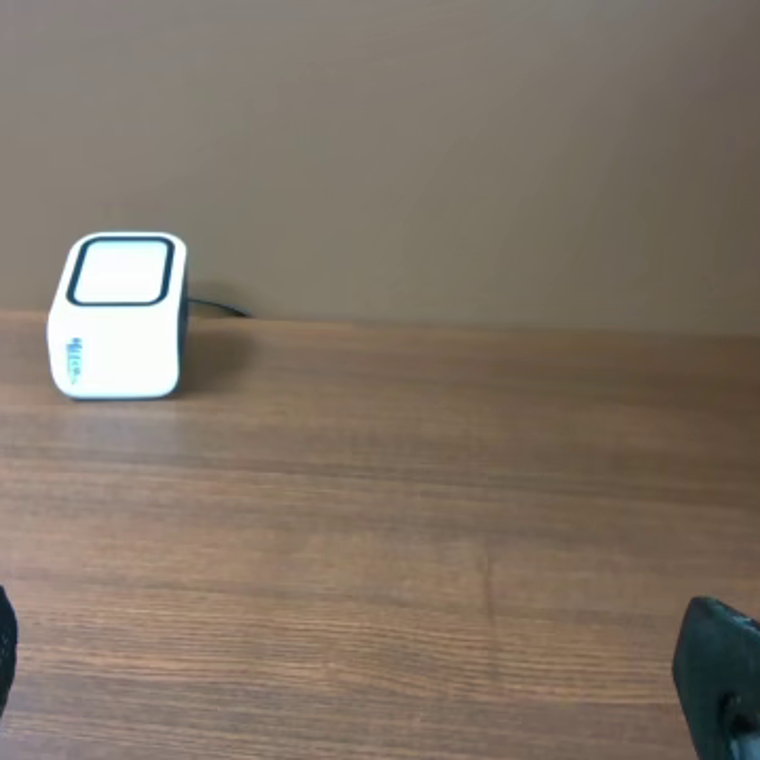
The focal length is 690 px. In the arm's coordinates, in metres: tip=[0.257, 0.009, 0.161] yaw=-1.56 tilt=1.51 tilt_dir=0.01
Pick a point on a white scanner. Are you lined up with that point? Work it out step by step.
White scanner: pixel (121, 305)
Where the gripper would land, going straight down: below the image
Offset right in the image: about -0.158 m
Offset up in the image: about 0.383 m
Image right, in the arm's axes = (cos(yaw), sin(yaw)) = (cos(-1.56), sin(-1.56)) = (0.011, -1.000)
Image up, in the arm's axes = (-sin(yaw), cos(yaw)) = (1.000, 0.011)
Move = offset right * image right + offset up * image up = -0.158 * (0.011, -1.000) + 0.383 * (1.000, 0.011) = (0.381, 0.162) m
New position = tip + move = (0.257, 0.009) + (0.381, 0.162) = (0.638, 0.171) m
Length of the move = sqrt(0.381^2 + 0.162^2) = 0.414 m
Lined up (within 0.02 m)? 0.414 >= 0.02, so no
